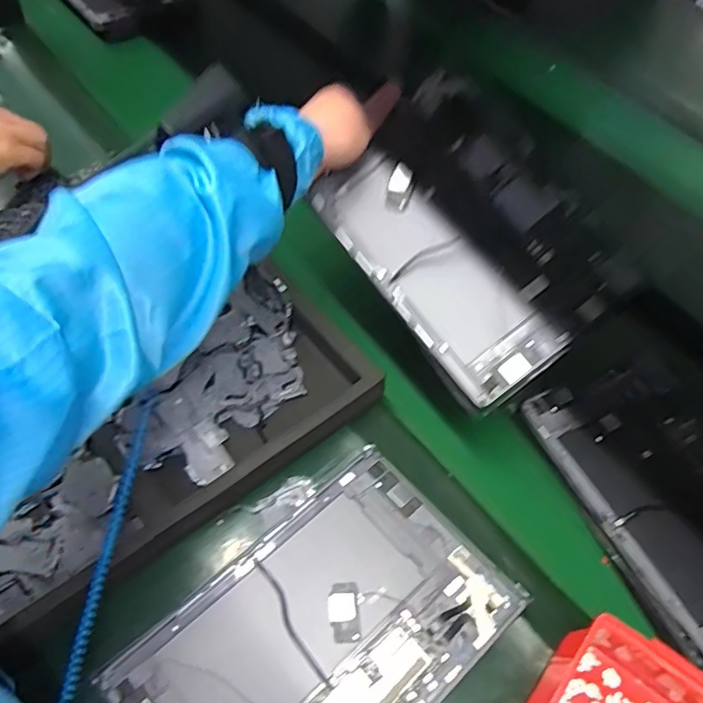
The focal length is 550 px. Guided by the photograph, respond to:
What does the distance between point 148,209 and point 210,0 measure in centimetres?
71.8

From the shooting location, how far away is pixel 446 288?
45.1cm

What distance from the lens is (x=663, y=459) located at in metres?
0.469

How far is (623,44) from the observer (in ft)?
3.677

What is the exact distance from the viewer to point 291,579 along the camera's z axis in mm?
382

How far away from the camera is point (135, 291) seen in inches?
12.55

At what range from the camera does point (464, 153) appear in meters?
0.468

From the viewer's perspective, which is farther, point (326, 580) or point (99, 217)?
point (326, 580)

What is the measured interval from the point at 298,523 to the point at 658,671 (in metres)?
0.284

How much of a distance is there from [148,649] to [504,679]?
257 millimetres

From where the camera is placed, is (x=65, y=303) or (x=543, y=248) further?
(x=543, y=248)

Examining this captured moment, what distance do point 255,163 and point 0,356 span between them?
214mm

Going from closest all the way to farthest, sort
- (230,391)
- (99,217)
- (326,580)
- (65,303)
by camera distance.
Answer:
1. (65,303)
2. (99,217)
3. (326,580)
4. (230,391)

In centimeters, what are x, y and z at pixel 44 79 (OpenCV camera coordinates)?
(-40.5, -35.1, 77.5)

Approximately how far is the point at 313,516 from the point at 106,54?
0.746 meters

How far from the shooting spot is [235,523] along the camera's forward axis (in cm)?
42.7

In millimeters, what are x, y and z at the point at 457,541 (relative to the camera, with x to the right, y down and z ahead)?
(81, 147, 403)

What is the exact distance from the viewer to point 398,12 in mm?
1117

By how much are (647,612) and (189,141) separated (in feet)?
1.525

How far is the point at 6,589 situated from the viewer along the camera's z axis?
0.370m

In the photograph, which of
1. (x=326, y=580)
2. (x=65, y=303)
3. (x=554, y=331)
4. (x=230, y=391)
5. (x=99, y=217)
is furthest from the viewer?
(x=230, y=391)

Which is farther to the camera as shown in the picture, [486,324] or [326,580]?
[486,324]

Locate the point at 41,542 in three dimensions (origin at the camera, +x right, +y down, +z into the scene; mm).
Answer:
(-232, 144, 390)
